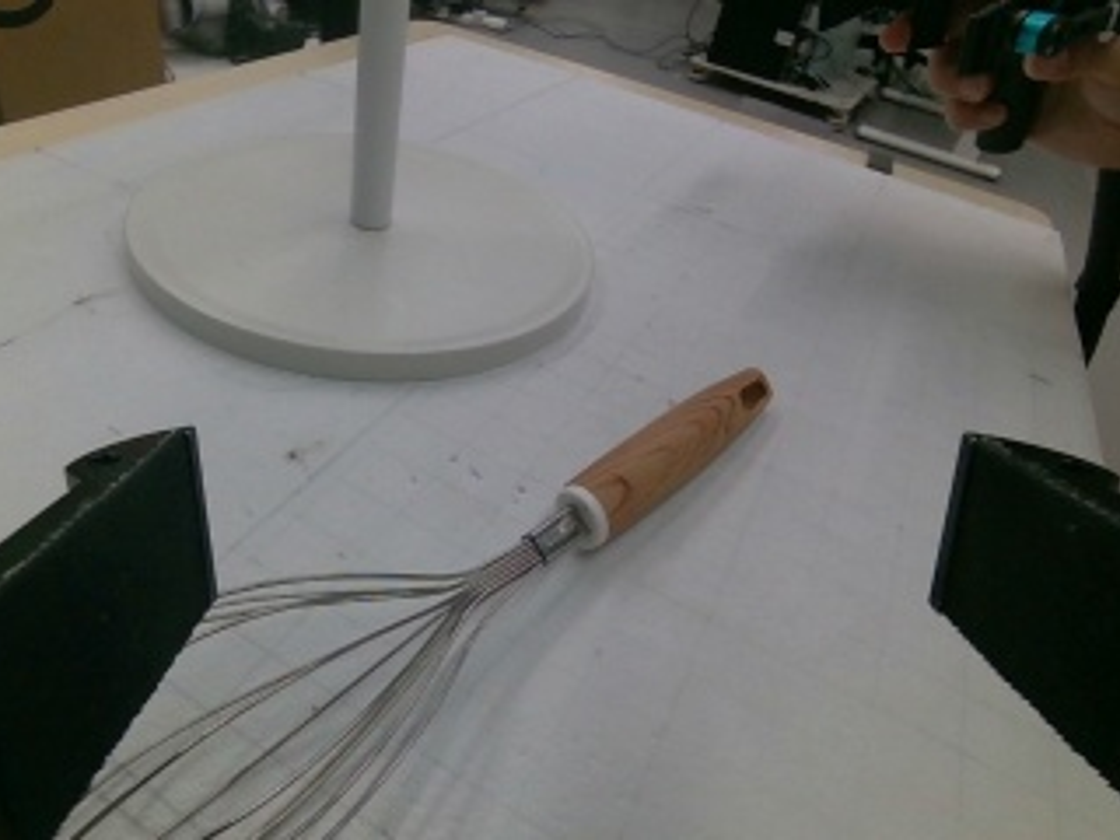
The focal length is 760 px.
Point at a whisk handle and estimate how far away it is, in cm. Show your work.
Location: (638, 474)
Edges: (648, 426), (688, 479)
Apparent size = √((688 - 648)² + (479 - 426)²) = 66 px
Real size ≈ 2.1 cm
Distance = focal length × real size / apparent size = 760 × 2.1 / 66 = 24.2 cm
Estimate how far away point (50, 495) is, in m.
0.213
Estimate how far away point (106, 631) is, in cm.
7.2
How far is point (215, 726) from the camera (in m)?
0.170
